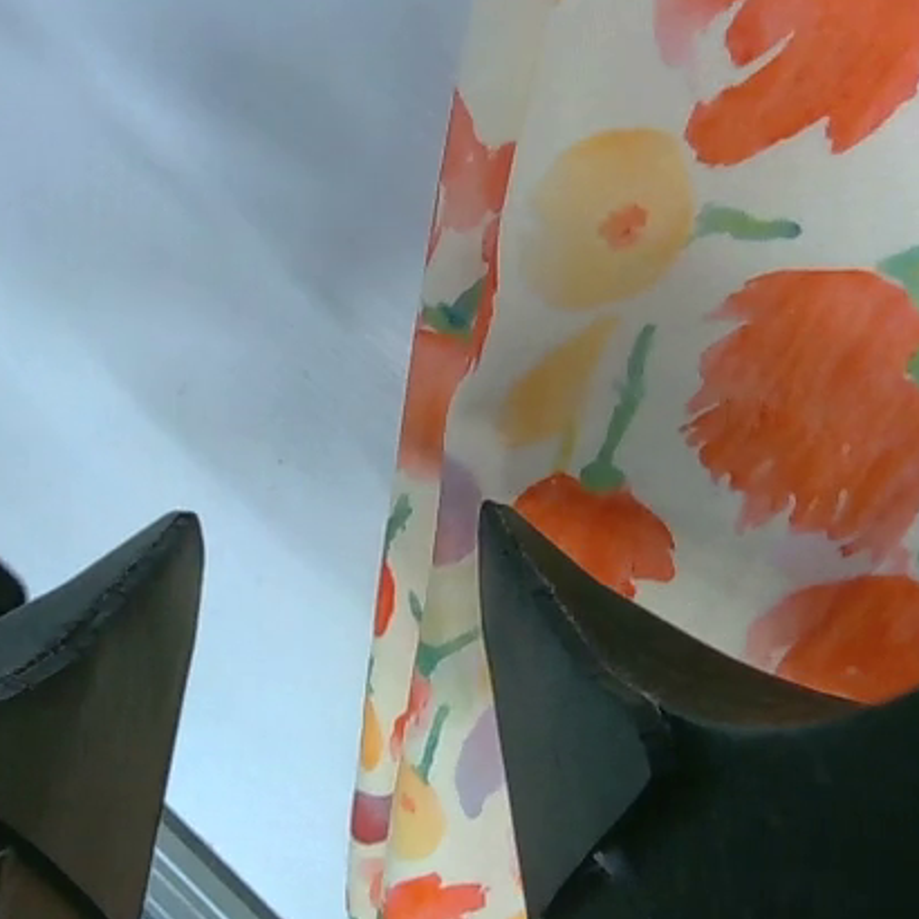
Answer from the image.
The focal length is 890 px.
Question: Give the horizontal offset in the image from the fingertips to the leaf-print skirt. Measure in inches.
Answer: 2 to the right

